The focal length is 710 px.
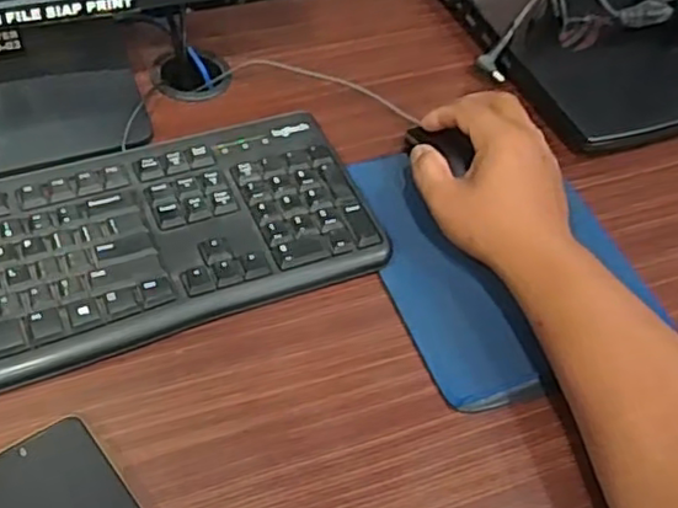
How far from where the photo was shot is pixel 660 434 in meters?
0.388

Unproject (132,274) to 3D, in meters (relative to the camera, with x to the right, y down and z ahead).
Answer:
(-0.133, 0.014, 0.444)

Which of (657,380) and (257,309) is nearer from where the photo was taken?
(657,380)

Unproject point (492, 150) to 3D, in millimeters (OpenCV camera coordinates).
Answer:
(96, -63, 490)

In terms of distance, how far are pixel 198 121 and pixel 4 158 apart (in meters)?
0.156

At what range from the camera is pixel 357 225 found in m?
0.502

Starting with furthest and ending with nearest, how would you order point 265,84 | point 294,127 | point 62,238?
point 265,84 > point 294,127 > point 62,238

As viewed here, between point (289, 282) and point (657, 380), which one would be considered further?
point (289, 282)

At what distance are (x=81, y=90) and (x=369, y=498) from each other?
372 millimetres

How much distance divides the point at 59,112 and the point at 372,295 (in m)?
0.270

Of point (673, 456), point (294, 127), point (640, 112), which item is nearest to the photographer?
point (673, 456)

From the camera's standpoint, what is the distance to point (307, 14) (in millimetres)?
711

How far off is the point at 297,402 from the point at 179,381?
0.241 ft

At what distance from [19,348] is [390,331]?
0.774 ft

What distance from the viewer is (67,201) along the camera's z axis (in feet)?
1.548

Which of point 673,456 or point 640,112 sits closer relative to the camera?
point 673,456

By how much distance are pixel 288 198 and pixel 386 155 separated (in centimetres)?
10.9

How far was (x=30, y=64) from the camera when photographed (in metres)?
0.552

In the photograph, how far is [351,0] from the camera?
2.392ft

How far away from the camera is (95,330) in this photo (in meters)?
0.420

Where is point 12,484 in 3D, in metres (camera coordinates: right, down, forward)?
(-0.176, 0.124, 0.354)

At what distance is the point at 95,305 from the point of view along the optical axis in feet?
1.395

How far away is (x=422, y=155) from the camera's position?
1.733 feet
